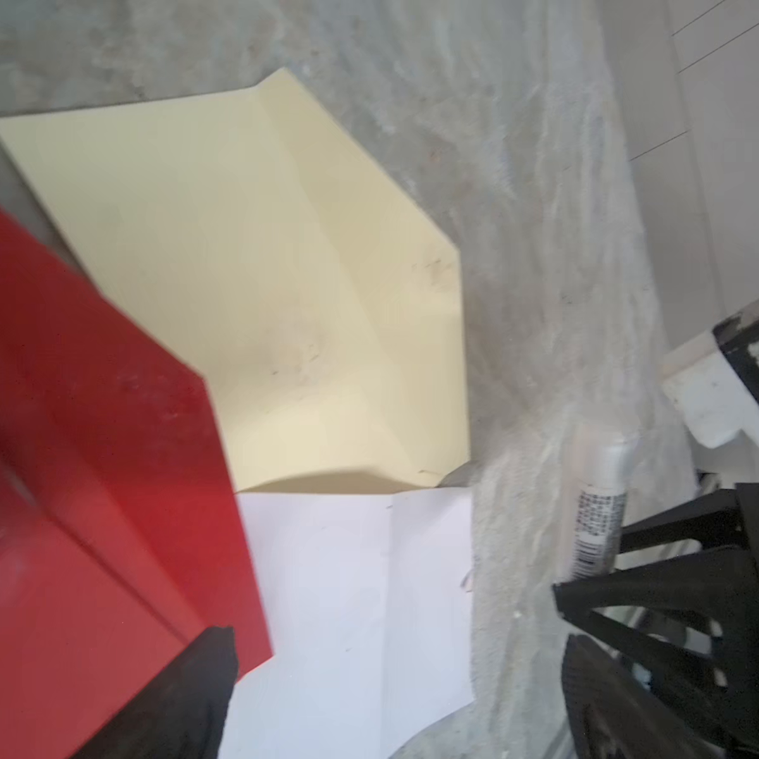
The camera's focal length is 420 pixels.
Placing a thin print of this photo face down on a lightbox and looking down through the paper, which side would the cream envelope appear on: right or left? right
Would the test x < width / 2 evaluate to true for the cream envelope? yes
